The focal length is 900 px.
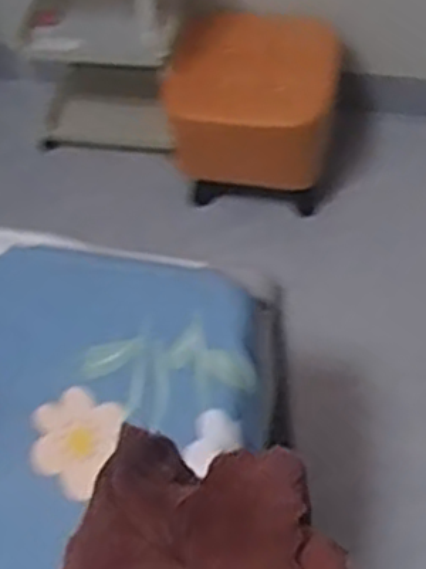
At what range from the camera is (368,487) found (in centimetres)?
148.0

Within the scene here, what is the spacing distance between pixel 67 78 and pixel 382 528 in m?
1.063

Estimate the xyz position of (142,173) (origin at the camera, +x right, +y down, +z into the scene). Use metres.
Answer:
(-0.142, -0.224, 1.802)

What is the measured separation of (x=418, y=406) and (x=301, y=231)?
453mm

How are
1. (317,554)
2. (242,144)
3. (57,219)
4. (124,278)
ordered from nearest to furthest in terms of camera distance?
(317,554) → (124,278) → (242,144) → (57,219)

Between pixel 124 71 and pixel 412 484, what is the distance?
3.231ft

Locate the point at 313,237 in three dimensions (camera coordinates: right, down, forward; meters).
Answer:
(0.200, -0.094, 1.789)

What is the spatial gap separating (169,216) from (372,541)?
2.300 feet

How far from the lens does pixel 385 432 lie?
150.3 centimetres

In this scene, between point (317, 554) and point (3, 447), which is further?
point (3, 447)

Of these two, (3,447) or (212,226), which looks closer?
(3,447)

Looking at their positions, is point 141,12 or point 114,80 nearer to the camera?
point 141,12

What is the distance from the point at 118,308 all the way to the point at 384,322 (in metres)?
0.861

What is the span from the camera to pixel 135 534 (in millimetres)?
323

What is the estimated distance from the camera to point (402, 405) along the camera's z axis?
1.502 metres

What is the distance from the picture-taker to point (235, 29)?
154.2 centimetres

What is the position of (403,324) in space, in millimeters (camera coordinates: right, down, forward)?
(374, 76, 1772)

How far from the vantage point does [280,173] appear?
1.695 meters

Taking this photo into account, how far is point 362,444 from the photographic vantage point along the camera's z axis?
4.972 ft

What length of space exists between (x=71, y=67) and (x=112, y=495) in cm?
159.2

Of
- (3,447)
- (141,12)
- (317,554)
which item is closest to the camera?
(317,554)

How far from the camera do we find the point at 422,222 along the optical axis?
1.793 meters

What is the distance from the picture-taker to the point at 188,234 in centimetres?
175.9
